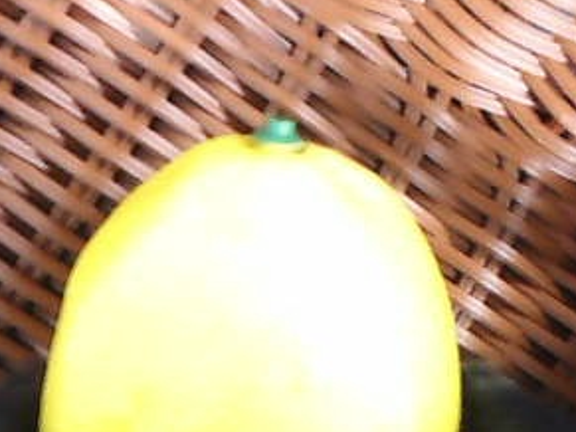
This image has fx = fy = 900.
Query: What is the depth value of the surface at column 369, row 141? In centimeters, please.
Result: 15.5
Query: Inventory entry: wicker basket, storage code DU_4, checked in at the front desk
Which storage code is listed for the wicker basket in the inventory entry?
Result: DU_4
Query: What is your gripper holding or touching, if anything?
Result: I can't tell; no gripper fingers are clearly visible.
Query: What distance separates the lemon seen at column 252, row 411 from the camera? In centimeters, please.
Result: 10.4
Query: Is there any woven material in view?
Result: Yes, there is.
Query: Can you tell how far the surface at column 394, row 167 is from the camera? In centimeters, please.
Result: 15.6
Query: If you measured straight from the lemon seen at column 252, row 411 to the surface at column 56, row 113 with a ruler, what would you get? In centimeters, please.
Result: 7.3
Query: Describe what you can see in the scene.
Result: A smooth yellow object that looks like a fruit, with a small green tip at its top, fills much of the foreground and is very brightly lit. Behind it is a brown wicker surface, and dark areas show at the lower left and lower right edges.
